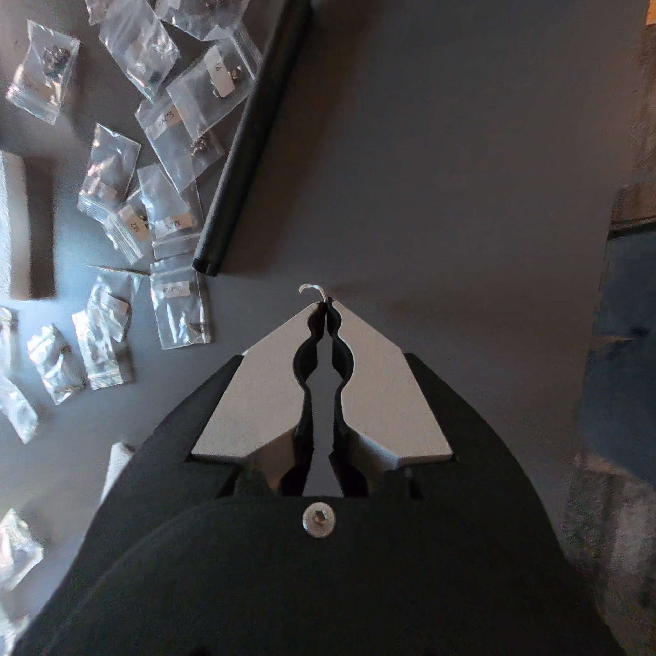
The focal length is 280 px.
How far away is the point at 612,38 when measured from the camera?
0.118 metres

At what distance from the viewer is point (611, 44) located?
11.9 centimetres

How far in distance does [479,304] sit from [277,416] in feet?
0.394

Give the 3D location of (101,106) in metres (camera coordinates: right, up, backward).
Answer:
(-0.161, 0.158, -0.196)

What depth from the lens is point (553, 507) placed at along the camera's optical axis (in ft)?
0.465

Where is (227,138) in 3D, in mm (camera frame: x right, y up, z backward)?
(-62, 118, -171)

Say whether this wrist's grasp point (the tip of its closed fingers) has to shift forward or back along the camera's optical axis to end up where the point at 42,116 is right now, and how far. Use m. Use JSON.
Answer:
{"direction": "forward", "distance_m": 0.051}

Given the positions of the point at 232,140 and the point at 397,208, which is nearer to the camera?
the point at 397,208

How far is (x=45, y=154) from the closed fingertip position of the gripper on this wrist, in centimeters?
26.0

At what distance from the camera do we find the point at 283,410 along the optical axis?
0.249ft

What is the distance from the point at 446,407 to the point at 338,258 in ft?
0.356

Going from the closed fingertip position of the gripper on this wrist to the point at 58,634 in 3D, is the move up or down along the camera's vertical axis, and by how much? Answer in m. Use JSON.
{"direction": "down", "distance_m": 0.059}

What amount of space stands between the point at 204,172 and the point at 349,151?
0.312 ft

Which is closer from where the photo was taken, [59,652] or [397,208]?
[59,652]

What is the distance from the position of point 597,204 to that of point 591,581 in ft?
5.434

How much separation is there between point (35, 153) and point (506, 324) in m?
0.360

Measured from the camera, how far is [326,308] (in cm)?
13.2

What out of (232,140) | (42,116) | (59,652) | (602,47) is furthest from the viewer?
(42,116)

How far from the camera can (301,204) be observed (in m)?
0.163

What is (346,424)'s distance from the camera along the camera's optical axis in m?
0.072

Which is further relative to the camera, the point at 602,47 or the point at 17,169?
the point at 17,169

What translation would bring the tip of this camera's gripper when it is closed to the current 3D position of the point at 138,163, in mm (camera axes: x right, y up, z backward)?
(-132, 101, -40)

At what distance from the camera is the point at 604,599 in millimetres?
1056

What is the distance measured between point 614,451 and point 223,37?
487 mm

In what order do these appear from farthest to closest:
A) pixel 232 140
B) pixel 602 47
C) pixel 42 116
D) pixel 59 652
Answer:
pixel 42 116, pixel 232 140, pixel 602 47, pixel 59 652

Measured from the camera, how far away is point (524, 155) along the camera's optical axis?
0.131m

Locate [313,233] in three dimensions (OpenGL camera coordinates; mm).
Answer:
(-9, 56, -163)
